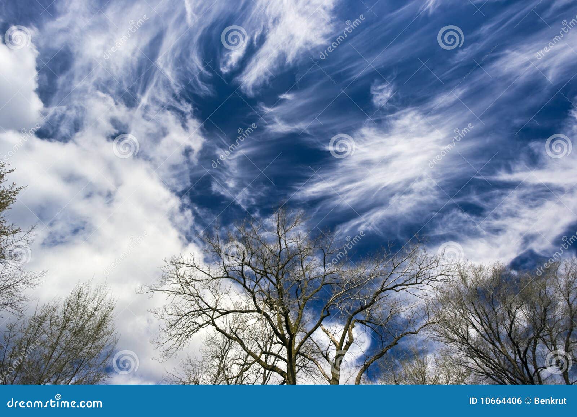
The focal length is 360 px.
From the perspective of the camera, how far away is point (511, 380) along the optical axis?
20.4 m

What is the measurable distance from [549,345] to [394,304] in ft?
43.1

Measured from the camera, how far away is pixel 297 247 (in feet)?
51.5

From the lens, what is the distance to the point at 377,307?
1511 centimetres

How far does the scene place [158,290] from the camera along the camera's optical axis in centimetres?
1466

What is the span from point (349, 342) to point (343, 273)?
2920 mm

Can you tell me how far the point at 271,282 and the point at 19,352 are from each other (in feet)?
45.0

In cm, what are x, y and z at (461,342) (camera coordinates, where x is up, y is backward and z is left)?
(-823, -2186, -1066)

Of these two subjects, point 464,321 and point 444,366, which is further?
point 444,366

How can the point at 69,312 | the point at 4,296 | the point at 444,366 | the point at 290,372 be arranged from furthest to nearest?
the point at 444,366 → the point at 69,312 → the point at 4,296 → the point at 290,372

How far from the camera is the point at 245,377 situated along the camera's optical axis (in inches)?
744

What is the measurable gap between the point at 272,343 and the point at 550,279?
58.7 ft

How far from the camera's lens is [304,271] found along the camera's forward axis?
52.1 ft

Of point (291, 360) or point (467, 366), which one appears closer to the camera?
point (291, 360)

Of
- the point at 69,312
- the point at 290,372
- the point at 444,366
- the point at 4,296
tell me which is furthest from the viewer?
the point at 444,366

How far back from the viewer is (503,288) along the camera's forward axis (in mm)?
22266

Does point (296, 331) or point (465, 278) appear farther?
point (465, 278)

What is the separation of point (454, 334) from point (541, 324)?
4837mm

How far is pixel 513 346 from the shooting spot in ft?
69.1

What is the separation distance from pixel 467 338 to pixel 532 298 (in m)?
4.58

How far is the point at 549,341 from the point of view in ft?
68.9

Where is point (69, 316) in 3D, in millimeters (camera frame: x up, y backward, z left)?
(-5937, -19562, 12043)

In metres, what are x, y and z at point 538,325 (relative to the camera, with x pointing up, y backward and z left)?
(-6.94, -21.11, -14.84)
